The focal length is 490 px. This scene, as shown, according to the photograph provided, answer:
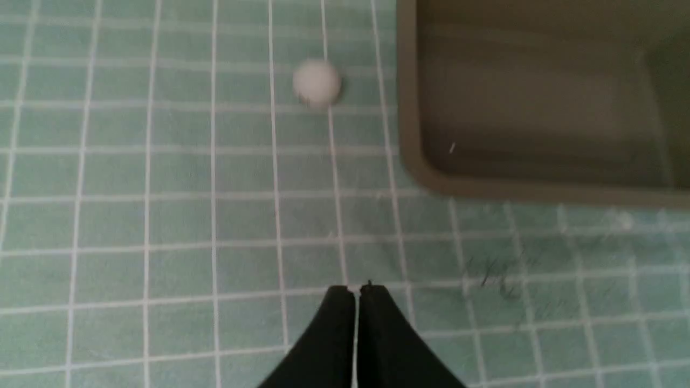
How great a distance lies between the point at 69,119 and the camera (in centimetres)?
37.7

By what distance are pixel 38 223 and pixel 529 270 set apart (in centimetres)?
37.1

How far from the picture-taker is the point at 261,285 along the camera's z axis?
1.177ft

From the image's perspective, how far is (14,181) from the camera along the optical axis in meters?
0.355

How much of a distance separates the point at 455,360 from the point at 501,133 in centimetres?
19.8

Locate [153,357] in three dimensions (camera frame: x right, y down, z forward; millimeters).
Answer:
(-133, 108, 335)

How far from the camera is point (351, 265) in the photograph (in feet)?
1.228

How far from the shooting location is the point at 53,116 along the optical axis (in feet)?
1.235

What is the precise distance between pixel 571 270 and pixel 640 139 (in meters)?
0.154

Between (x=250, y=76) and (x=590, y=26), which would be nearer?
(x=250, y=76)

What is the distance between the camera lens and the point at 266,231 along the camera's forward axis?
0.372 m

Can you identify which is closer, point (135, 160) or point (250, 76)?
point (135, 160)

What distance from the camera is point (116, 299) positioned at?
34.1cm

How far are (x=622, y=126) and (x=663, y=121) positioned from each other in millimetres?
39

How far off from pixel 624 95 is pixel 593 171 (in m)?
0.096

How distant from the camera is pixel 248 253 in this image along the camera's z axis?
1.196ft

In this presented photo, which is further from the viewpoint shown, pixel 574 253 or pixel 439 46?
pixel 439 46

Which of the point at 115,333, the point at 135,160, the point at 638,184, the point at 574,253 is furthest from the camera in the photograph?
the point at 638,184

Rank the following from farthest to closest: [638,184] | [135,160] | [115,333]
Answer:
1. [638,184]
2. [135,160]
3. [115,333]

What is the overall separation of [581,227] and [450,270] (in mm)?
124

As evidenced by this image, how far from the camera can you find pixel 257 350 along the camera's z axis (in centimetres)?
34.5

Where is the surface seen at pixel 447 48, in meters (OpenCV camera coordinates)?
(0.093, -0.141, 0.454)

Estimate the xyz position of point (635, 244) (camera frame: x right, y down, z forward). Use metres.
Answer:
(0.246, 0.038, 0.417)
